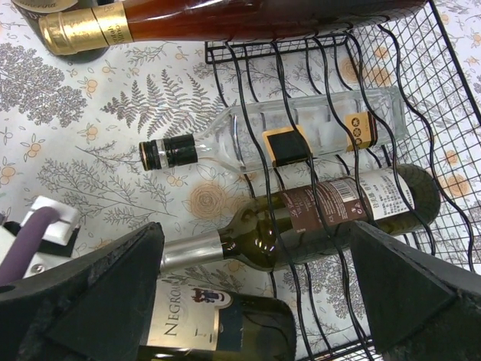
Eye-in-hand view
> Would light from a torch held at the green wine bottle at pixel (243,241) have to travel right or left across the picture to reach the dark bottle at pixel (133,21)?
left
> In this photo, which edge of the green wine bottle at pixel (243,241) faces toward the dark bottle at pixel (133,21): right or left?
left
